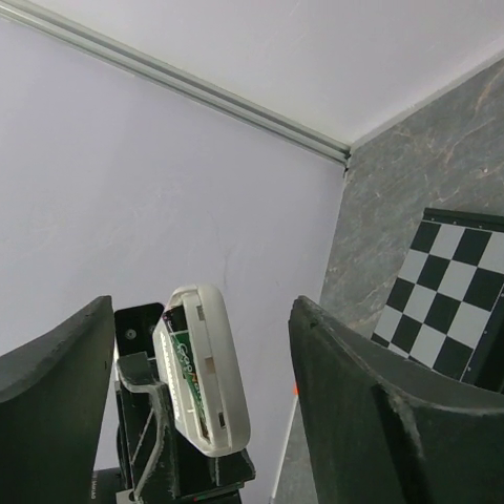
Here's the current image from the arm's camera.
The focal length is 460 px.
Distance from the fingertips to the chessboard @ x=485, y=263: 373 mm.
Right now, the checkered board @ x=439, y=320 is 379 mm from the gripper tips.
